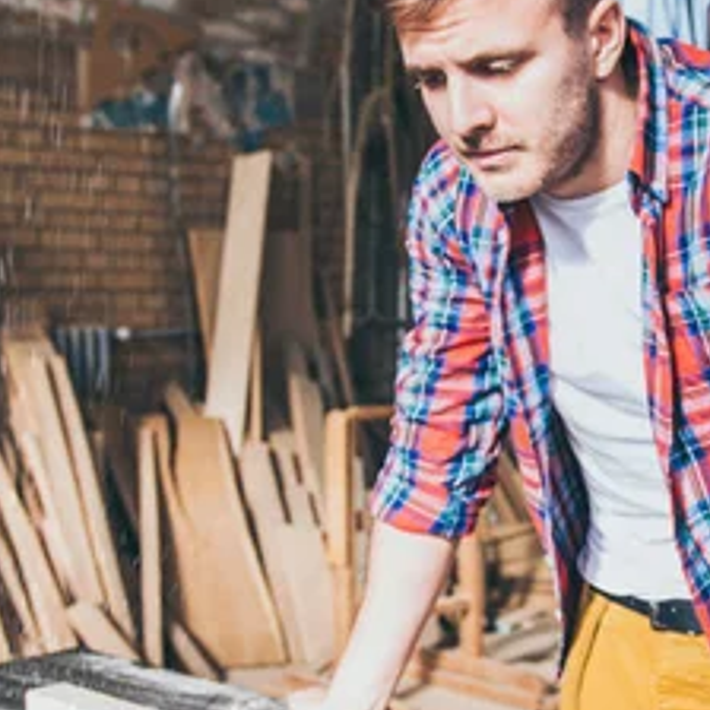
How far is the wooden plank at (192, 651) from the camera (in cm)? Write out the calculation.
Edges: (170, 621), (221, 682)
Physical span ≈ 32.6 cm
Span in the image = √((221 − 170)² + (682 − 621)²) = 80 px
Focal length ≈ 1540 px
Depth = focal length × physical span / span in the image = 1540 × 32.6 / 80 = 627.5 cm
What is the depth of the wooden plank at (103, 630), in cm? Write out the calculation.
Edges: (77, 600), (128, 661)
Physical span ≈ 30.7 cm
Span in the image = √((128 − 77)² + (661 − 600)²) = 80 px
Depth = focal length × physical span / span in the image = 1540 × 30.7 / 80 = 591.0 cm
